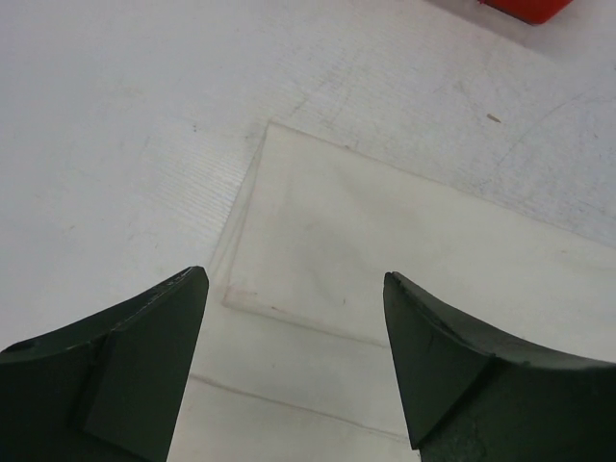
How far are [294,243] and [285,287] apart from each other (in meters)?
0.03

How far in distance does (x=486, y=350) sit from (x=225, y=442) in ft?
0.76

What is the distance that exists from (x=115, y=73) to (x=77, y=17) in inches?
2.02

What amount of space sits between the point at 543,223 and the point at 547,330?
82 mm

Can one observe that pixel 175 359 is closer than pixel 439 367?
No

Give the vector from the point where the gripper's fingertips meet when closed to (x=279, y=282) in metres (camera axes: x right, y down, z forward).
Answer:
(-0.014, 0.016, 0.120)

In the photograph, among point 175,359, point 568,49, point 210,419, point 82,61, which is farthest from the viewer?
point 568,49

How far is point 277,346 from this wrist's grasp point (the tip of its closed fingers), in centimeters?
13.1

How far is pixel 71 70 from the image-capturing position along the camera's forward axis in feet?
0.89

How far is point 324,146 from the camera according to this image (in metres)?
0.28

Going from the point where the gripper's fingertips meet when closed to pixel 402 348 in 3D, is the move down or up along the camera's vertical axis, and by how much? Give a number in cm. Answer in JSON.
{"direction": "down", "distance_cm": 1.9}

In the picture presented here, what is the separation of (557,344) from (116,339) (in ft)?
1.03

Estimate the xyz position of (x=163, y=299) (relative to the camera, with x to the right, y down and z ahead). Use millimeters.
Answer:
(-41, 18, 107)

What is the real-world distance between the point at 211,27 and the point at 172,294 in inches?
9.78

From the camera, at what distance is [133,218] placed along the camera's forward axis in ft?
0.87

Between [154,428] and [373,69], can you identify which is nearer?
[154,428]

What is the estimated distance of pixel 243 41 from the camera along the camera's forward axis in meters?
0.29

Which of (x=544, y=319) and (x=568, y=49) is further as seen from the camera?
(x=568, y=49)

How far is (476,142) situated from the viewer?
0.30 meters

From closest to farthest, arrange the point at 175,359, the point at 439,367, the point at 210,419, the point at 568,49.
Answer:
the point at 439,367
the point at 175,359
the point at 210,419
the point at 568,49

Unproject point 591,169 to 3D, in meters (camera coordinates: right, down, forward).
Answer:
(0.233, -0.054, 0.306)

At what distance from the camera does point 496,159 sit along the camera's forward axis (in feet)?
0.98

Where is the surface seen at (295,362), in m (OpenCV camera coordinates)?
(-0.007, 0.089, 0.264)

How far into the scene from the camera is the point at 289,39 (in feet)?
0.96

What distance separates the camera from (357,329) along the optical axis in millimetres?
271

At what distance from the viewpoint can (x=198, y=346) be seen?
25.9cm

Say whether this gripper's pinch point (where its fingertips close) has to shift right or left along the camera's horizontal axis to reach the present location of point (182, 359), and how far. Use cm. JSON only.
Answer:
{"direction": "left", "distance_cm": 3.6}
